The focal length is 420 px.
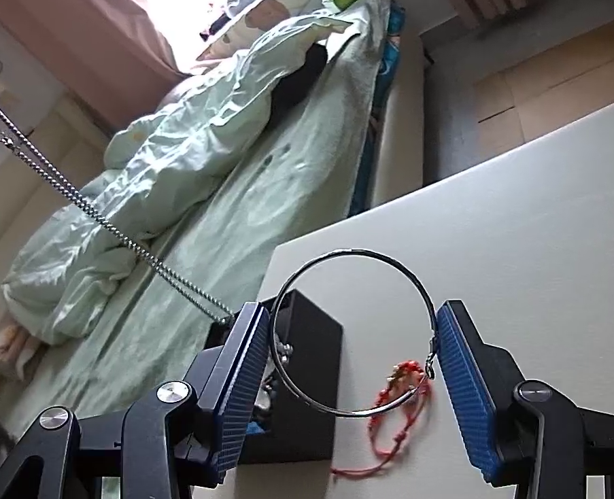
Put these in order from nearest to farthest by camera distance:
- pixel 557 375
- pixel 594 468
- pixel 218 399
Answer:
pixel 594 468
pixel 218 399
pixel 557 375

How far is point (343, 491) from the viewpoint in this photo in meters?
0.239

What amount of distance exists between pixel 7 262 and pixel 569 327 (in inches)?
95.06

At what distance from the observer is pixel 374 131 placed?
2.985ft

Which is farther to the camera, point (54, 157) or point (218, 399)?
point (54, 157)

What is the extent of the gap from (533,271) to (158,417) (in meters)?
0.240

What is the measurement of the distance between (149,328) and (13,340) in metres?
1.003

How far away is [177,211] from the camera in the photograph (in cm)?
87.6

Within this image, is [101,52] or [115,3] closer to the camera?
[115,3]

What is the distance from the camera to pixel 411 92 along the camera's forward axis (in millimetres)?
1152

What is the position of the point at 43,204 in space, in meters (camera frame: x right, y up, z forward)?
(-1.527, 0.212, 2.069)

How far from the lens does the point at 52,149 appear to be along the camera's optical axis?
218.2cm

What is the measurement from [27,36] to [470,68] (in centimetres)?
245.8

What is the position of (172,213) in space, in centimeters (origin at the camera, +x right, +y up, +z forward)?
(-29.5, 7.3, 88.3)

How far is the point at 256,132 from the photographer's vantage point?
0.829 metres

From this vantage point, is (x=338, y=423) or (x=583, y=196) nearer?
(x=583, y=196)

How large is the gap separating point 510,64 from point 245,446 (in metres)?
1.376

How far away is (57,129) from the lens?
2226mm

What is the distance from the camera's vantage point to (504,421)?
0.071 metres

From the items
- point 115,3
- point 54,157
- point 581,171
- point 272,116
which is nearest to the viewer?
point 581,171

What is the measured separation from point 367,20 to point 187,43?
4.674 ft

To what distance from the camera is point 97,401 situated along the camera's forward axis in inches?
23.83

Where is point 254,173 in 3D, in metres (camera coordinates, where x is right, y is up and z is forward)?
(-0.095, 0.136, 0.742)
